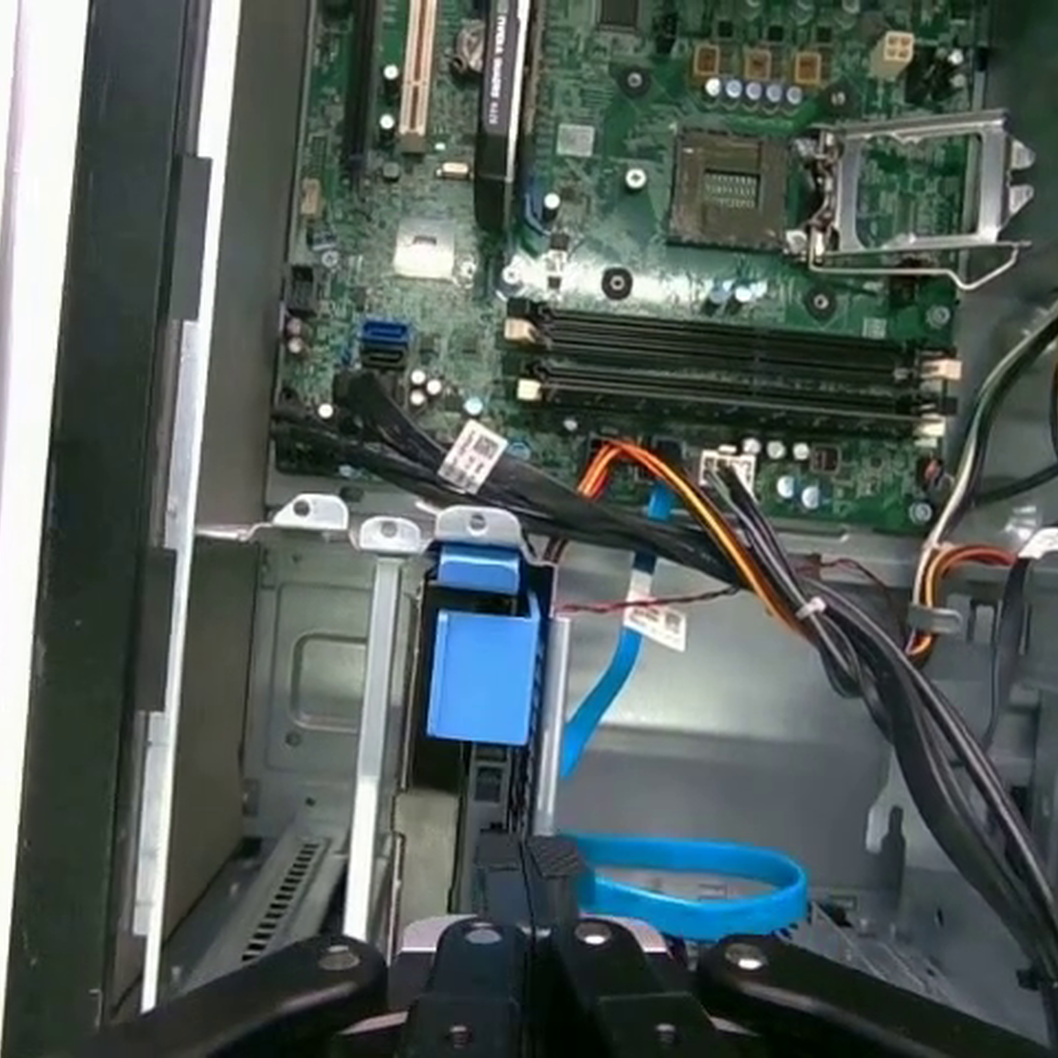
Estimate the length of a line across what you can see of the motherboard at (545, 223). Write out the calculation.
Actual size: about 23.7 cm
Edges: (298, 197), (956, 268)
Size in pixels = sqrt((956 - 298)^2 + (268 - 197)^2) = 662 px
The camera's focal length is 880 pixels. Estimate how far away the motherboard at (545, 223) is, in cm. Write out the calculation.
Depth = focal length * actual size / size in pixels = 880 * 23.7 / 662 = 31.5 cm
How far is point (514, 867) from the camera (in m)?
0.148
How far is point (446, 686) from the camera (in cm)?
18.0
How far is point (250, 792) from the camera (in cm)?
33.4
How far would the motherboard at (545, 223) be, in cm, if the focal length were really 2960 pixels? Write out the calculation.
Depth = focal length * actual size / size in pixels = 2960 * 23.7 / 662 = 106.0 cm
